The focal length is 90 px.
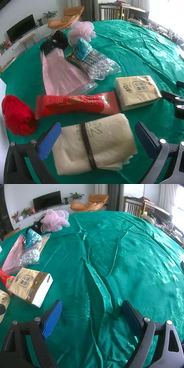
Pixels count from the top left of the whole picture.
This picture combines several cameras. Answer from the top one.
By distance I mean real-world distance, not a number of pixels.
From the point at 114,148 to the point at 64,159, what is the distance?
0.198ft

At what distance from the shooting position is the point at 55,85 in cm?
16.5

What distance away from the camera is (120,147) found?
0.081 m

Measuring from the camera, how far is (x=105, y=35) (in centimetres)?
30.5

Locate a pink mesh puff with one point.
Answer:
[82,29]

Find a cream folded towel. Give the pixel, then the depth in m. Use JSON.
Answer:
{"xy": [96, 143], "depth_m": 0.085}

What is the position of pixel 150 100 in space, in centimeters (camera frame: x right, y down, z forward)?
(9.3, 1.3, 11.7)

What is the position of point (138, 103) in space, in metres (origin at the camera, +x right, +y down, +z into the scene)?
(0.068, 0.017, 0.115)

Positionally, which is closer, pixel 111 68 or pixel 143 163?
pixel 143 163

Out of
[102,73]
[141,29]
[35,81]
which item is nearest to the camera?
[102,73]

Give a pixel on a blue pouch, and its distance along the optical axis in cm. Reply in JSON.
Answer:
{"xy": [82, 47], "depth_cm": 17.1}

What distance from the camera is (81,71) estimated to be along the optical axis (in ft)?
0.573

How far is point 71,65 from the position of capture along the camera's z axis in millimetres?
181

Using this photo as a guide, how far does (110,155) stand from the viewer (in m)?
0.076

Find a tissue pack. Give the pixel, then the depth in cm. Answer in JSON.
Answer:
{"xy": [137, 91], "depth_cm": 12.4}

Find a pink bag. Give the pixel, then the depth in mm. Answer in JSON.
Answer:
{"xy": [62, 76], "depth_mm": 174}

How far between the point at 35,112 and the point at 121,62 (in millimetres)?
213

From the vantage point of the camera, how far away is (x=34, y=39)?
5.696 feet

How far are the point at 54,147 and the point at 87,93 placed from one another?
0.105 metres

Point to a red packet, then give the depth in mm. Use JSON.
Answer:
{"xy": [75, 104], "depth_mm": 119}

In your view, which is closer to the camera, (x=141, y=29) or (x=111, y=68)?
(x=111, y=68)

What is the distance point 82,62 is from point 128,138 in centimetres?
16.3

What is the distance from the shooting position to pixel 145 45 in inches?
10.02
